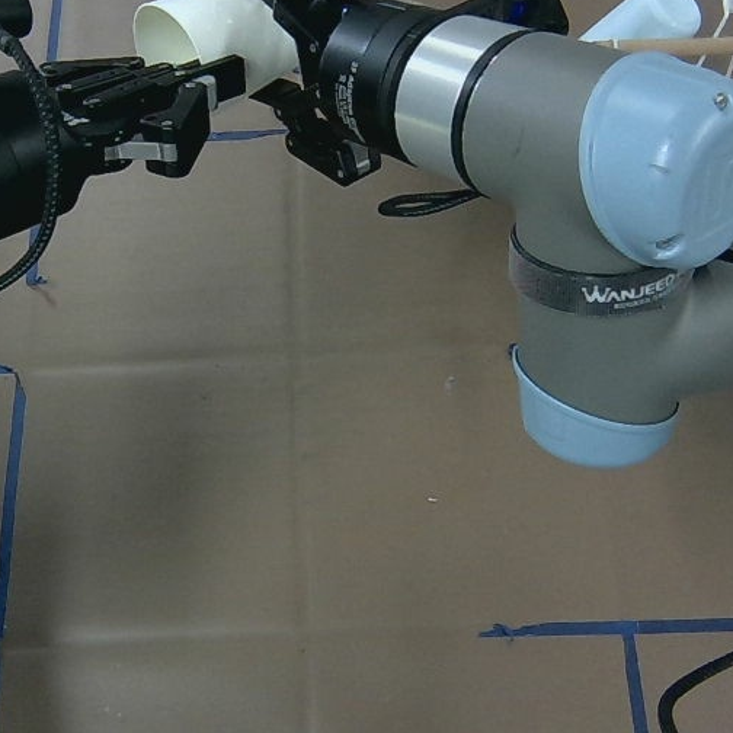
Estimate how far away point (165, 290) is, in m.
0.92
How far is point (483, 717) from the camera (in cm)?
75.7
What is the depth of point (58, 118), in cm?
47.9
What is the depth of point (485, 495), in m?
0.83
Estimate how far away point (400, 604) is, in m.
0.79
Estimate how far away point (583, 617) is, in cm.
77.9
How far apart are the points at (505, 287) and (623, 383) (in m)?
0.46
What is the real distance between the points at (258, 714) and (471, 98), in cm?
51.0
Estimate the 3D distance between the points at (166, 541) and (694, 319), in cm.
49.2
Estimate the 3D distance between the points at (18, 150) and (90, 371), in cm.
43.7
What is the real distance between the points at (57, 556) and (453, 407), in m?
0.35
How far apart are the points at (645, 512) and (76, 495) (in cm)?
46.2
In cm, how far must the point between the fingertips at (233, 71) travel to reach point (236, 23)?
2.6
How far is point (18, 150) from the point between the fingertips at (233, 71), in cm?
16.0
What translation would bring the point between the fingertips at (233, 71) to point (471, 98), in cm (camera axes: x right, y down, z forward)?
10.8, 5.3, -14.2
